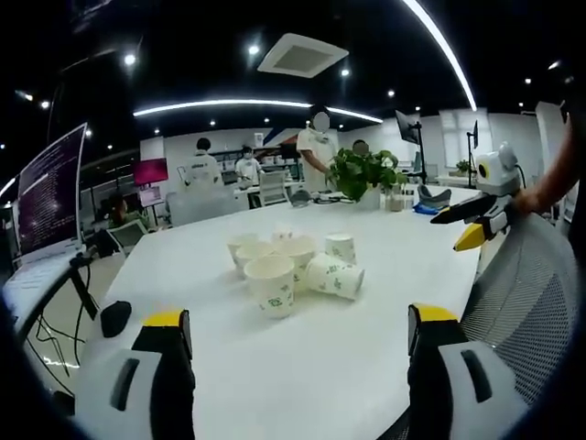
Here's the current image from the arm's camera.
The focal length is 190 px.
Question: After swapping the monitor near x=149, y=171 with the paper cup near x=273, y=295, is the monitor on the left or right side of the paper cup, as seen by the camera?
Answer: Right.

Question: Printing this photo line by line beginning at the top, would the monitor start printing later than the paper cup?
Answer: No.

Question: Compared with the spot now at the image centre, does the monitor slip out of the picture earlier or later when the camera turns left?
Answer: Later.

Question: With y measured upward from the image's bottom edge, which of the paper cup or the monitor comes first when sorting by y ascending?
Answer: The paper cup.

Question: If a robot cleared objects in order of distance from the camera, nearest first, would the paper cup be cleared before the monitor?
Answer: Yes.

